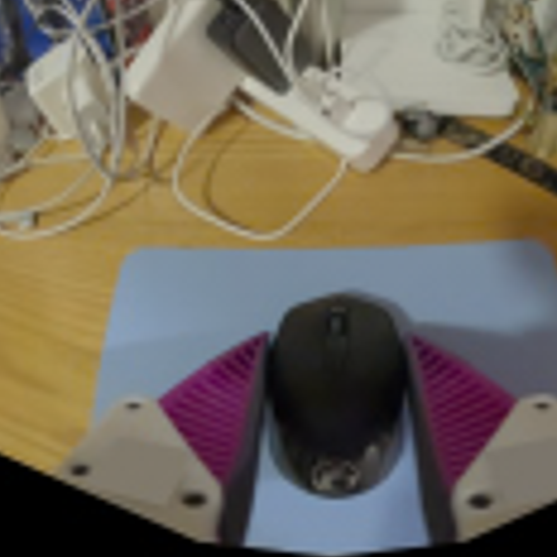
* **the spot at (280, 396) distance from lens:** 6 in
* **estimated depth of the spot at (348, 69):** 12 in
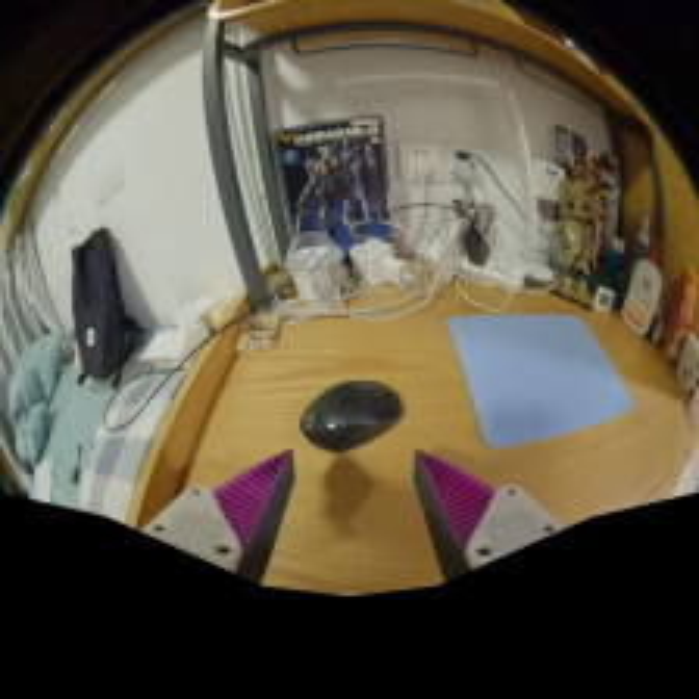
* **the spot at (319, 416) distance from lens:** 10 in
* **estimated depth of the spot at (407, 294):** 17 in
